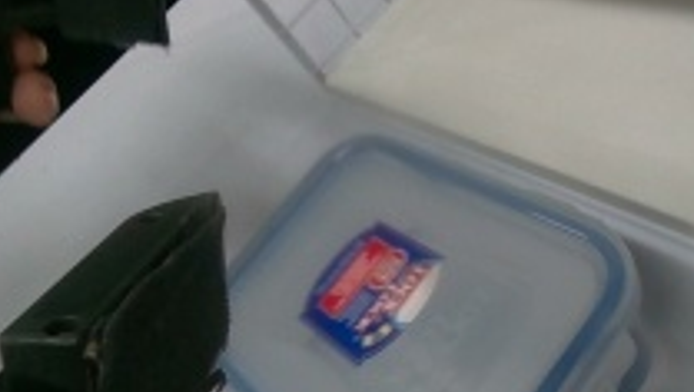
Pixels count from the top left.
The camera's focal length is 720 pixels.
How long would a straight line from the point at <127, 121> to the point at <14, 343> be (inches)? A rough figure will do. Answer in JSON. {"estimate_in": 17}
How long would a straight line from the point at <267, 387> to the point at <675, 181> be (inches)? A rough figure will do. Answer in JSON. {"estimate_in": 5}
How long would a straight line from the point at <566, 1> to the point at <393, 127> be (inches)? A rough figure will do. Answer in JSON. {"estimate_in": 4}
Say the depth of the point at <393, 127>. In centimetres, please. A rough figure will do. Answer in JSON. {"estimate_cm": 32}
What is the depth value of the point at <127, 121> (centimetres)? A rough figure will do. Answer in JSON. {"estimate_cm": 47}
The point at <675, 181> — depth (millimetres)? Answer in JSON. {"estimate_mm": 210}
